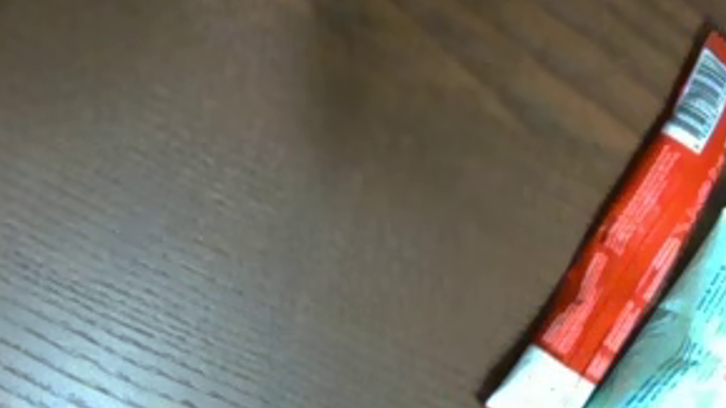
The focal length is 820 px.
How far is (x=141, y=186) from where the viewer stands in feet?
0.841

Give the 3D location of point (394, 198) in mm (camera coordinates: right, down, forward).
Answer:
(11, -2, 263)

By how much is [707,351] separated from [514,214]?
0.075 m

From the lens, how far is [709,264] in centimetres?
25.5

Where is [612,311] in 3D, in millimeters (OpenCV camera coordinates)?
(82, 35, 260)

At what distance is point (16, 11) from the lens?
0.251 m

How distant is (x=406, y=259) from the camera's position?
0.868 ft

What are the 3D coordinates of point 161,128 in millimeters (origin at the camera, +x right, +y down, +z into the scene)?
(-61, -23, 256)

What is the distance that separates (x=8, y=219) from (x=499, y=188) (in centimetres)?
15.1

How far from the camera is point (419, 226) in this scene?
0.264 meters

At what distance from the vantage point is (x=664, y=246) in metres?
0.260

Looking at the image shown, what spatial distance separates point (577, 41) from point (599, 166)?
43mm

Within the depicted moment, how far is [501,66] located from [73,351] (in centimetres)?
16.1

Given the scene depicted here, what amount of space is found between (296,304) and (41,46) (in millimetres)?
109

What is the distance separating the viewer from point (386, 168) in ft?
0.861

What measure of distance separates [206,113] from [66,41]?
0.046m

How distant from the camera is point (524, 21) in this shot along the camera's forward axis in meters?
0.264

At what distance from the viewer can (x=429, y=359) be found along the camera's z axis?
0.267m
